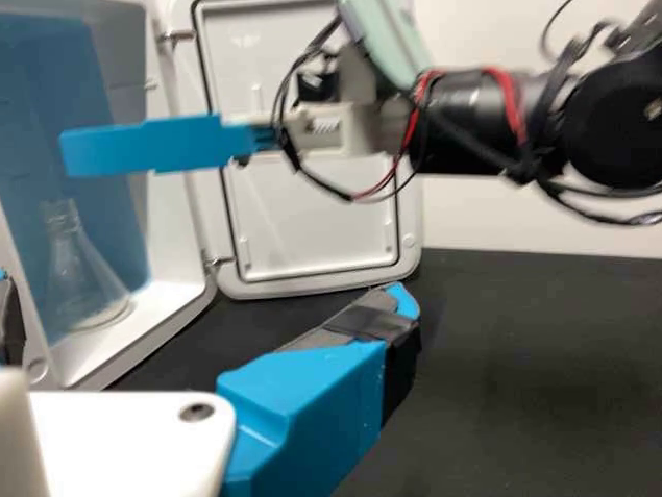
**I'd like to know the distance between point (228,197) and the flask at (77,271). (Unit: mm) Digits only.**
182

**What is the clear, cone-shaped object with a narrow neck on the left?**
It is a conical glass flask.

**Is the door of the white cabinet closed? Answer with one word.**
Open

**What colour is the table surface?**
The table surface is black.

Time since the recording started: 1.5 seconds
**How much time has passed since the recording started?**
1.5 seconds

